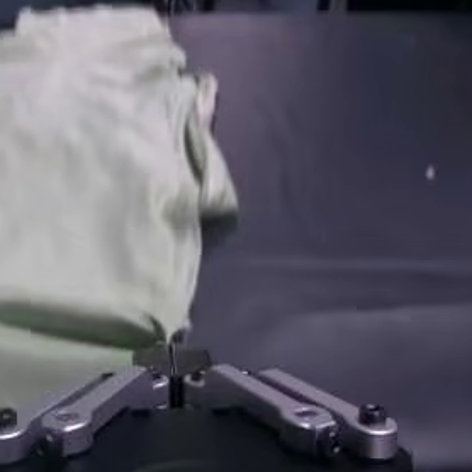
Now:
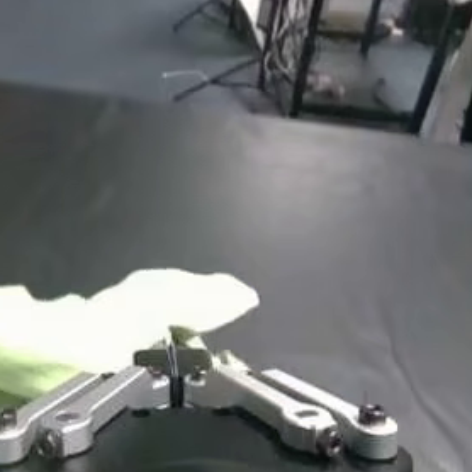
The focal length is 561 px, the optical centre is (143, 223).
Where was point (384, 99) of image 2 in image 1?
hidden
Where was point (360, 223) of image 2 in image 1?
[265, 72]
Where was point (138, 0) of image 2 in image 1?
out of view
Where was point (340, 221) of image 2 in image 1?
[250, 73]
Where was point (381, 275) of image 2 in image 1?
[284, 100]
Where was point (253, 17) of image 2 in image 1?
out of view
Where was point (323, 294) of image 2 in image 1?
[244, 116]
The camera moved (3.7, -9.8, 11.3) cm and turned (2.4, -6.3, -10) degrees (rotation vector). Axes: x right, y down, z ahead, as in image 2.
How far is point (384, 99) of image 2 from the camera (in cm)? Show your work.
In image 1: hidden, so can't triangulate
Depth by eye ≈ 265.6 cm
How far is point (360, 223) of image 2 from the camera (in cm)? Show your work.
In image 1: (265, 72)
Lens distortion: small
Without the rotation = (265, 72) rotated by (-2.4, 6.3, 10) degrees = (353, 122)
Disparity in y = 122 - 223 = -101 px
Pixels from centre = 122 - 223 = -101 px
Depth = (focal length · move down - pixels from centre · move ahead) / disparity = (561 · (-9.8) - (-101) · 11.3) / (-101) = (-5497.8 - (-1141.3)) / (-101) = -4356.5 / (-101) = 43.1 cm
